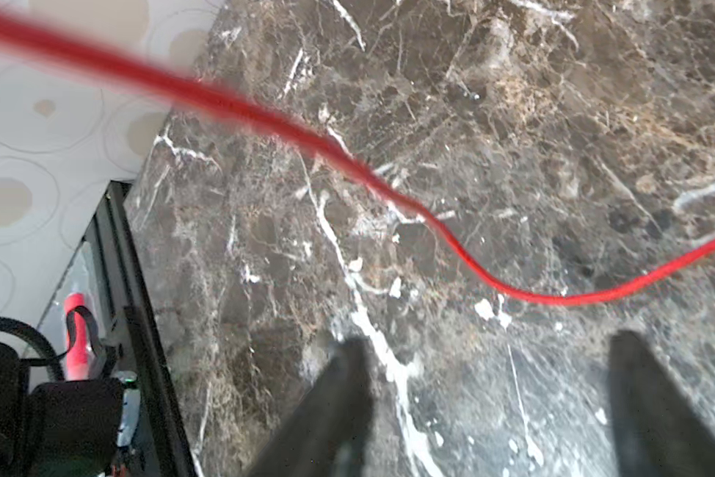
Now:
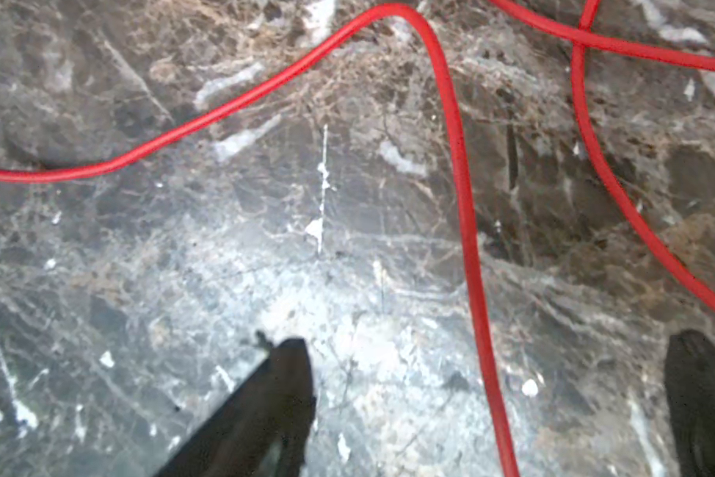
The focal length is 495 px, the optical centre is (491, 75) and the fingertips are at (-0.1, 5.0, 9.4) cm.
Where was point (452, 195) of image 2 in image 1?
out of view
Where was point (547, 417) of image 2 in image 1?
out of view
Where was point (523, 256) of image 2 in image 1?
out of view
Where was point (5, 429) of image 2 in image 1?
[519, 461]
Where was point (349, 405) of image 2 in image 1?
out of view
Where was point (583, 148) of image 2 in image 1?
out of view
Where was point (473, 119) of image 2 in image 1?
out of view
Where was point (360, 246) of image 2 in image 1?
out of view
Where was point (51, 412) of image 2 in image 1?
[554, 454]
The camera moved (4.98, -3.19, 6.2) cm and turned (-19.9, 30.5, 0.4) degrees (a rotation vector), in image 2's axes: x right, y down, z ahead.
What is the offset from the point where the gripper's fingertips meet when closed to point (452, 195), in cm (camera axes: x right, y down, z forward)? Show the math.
In image 1: out of view, so can't triangulate
Depth by eye ≈ 14.0 cm
Right of the camera ≈ -1.1 cm
Down from the camera ≈ 3.2 cm
Offset = (right, down, depth) − fingertips = (-1.1, 3.2, 14.0) − (-0.1, 5.0, 9.4) = (-1.0, -1.8, 4.6) cm
Would closing now pinch that exact spot? no
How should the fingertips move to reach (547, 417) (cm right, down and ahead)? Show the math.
In image 1: out of view, so can't triangulate
Depth by eye ≈ 13.5 cm
Right of the camera ≈ 1.5 cm
Down from the camera ≈ 8.7 cm
Offset = (right, down, depth) − fingertips = (1.5, 8.7, 13.5) − (-0.1, 5.0, 9.4) = (1.6, 3.7, 4.1) cm
Would closing now pinch that exact spot? no
